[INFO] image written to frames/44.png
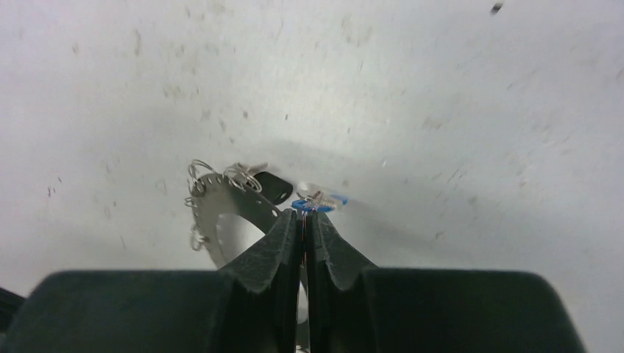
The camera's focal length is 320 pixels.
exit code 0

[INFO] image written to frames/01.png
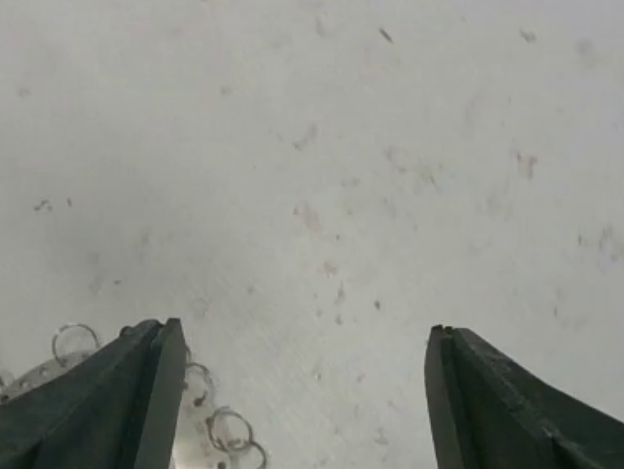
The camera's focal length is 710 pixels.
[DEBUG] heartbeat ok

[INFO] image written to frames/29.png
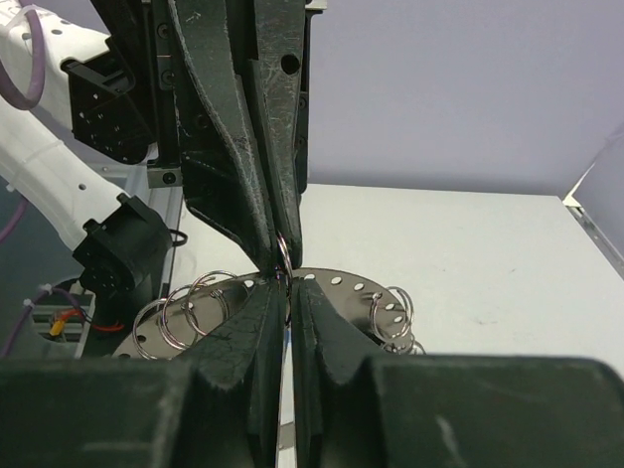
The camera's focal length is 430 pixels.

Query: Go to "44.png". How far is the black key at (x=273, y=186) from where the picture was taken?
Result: Somewhere near 24.4 cm.
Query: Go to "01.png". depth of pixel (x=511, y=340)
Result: Roughly 37.6 cm.
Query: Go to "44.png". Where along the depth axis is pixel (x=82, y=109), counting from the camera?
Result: Around 27.7 cm.
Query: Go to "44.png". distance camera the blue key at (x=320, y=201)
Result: The camera is 24.5 cm from the blue key at (x=320, y=201).
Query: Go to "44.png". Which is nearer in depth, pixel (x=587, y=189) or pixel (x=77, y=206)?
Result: Pixel (x=587, y=189), I think.
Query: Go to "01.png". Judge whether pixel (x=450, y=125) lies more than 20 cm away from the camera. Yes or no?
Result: Yes.
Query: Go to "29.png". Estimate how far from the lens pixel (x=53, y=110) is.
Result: Maybe 30.8 cm.
